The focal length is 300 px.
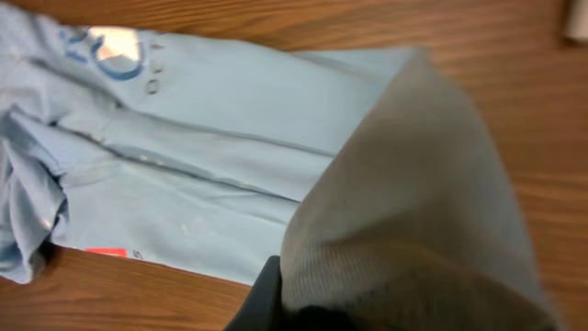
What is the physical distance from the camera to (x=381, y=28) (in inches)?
8.48

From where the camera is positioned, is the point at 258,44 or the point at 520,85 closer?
the point at 520,85

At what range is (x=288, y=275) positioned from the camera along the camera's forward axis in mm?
78

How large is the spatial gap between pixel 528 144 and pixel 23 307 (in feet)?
1.903

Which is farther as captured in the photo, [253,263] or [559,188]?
[253,263]

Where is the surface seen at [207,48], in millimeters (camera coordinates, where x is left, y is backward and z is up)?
(74, -262, 102)

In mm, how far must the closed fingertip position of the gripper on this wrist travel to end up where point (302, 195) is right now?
153

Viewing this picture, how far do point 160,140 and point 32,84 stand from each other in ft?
0.506

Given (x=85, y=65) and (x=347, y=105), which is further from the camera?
(x=85, y=65)

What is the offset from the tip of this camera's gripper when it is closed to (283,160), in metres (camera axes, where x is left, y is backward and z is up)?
(0.006, -0.155, 0.038)

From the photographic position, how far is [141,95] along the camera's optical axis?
0.290m

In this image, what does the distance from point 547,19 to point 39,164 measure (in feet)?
1.547

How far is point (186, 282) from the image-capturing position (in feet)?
0.979

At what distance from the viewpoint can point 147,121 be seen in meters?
0.290

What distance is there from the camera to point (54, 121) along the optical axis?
1.022ft

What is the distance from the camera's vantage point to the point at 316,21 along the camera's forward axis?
0.753 feet

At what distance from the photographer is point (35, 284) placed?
0.376 m

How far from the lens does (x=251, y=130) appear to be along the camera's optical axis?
0.842 ft

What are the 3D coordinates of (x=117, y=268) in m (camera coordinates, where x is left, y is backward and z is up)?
(0.192, -0.327, -0.115)

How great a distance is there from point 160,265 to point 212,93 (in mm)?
185

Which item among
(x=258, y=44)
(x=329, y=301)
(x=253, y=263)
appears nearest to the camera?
(x=329, y=301)

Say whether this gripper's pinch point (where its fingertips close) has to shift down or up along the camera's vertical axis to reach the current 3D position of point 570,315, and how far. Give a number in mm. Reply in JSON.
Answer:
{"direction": "down", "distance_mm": 66}

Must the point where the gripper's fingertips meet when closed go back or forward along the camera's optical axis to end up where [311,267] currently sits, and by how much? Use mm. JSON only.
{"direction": "back", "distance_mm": 19}

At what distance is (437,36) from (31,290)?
1.741ft

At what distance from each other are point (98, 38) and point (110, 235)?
0.206 meters

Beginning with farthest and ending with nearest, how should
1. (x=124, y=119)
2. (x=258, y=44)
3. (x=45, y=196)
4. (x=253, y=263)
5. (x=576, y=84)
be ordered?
(x=45, y=196) → (x=124, y=119) → (x=253, y=263) → (x=258, y=44) → (x=576, y=84)

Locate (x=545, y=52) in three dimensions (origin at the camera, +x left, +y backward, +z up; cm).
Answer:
(-16.1, -18.7, 7.0)
